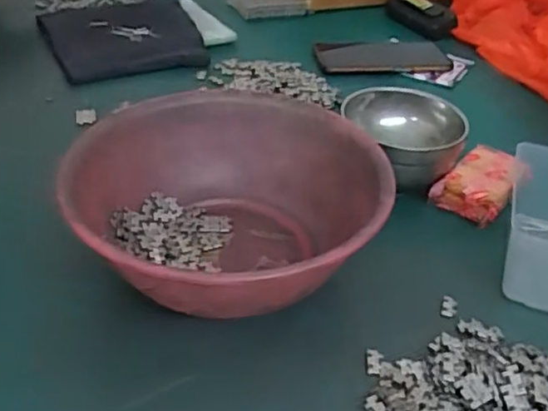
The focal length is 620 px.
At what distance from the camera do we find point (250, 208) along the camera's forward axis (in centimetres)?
50.9

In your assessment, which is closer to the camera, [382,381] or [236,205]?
[382,381]

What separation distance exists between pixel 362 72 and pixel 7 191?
419 mm

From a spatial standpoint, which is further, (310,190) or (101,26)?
(101,26)

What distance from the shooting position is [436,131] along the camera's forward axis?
540 mm

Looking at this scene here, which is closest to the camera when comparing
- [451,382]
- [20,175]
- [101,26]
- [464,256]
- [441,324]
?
[451,382]

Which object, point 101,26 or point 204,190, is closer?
point 204,190

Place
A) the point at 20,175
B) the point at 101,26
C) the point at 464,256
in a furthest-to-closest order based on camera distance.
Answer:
the point at 101,26 → the point at 20,175 → the point at 464,256

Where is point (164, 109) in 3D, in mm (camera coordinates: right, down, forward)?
(-85, -76, 483)

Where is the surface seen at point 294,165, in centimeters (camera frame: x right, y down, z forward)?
(1.8, -3.3, 50.5)

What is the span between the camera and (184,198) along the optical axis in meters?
0.498

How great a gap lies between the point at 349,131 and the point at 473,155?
0.140 meters

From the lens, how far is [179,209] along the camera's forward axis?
0.494m

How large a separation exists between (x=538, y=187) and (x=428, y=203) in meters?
0.096

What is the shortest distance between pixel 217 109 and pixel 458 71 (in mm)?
386

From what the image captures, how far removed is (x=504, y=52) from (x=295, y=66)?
0.873 ft

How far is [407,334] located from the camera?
410 millimetres

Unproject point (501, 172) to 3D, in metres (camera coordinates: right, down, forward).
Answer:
(0.198, -0.029, 0.532)

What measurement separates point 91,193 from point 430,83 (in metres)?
0.443

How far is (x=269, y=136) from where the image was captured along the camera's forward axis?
50.9 cm

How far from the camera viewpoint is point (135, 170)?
468mm

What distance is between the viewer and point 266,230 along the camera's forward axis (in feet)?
1.597

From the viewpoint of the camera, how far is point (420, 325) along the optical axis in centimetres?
41.6
